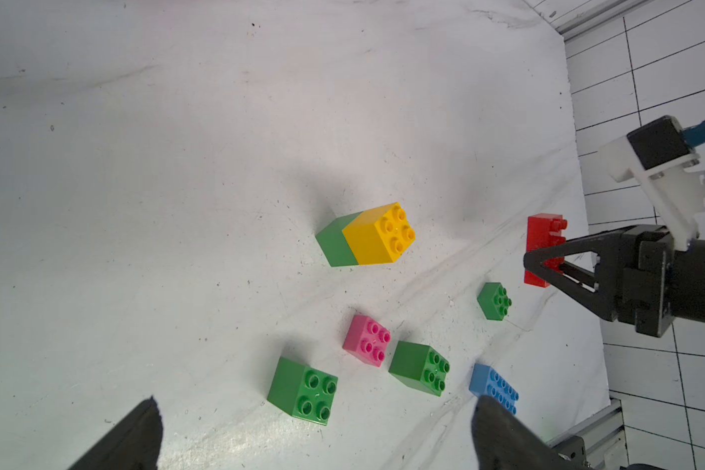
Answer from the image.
**In the photo, is the blue brick at (488, 384) further right or further left than the pink cube at (368, 338)?**
right

**Could you check if the yellow cube at (378, 234) is to the left or right of the blue brick at (488, 384) in this image?**
left

**Moving the green cube at (301, 388) horizontally to reach the blue brick at (488, 384): right or left?**
right

**So to get the yellow cube at (378, 234) to the blue brick at (488, 384), are we moving it closer to the camera or farther from the camera?**
farther

**Would getting the blue brick at (488, 384) to the green cube at (301, 388) involve moving it closer to the camera or farther from the camera?**
closer

